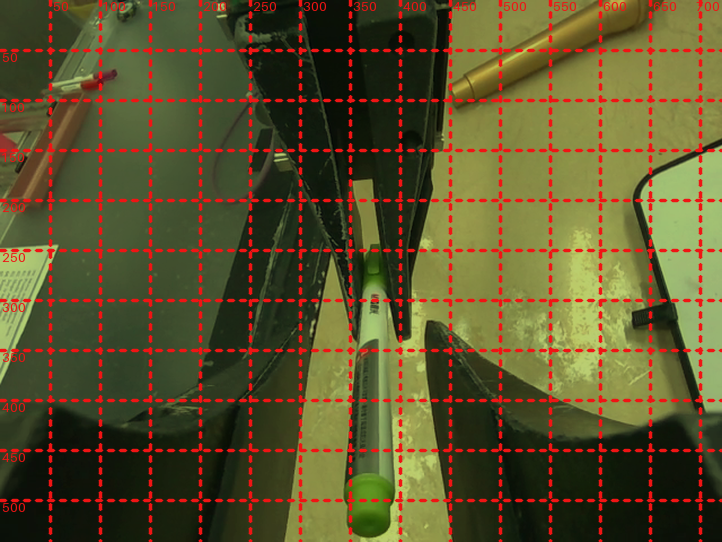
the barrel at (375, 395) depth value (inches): 4
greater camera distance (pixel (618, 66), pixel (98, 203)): pixel (98, 203)
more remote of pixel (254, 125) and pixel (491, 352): pixel (254, 125)
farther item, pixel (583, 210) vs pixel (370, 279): pixel (583, 210)
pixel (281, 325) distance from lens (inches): 17
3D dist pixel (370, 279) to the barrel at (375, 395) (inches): 3
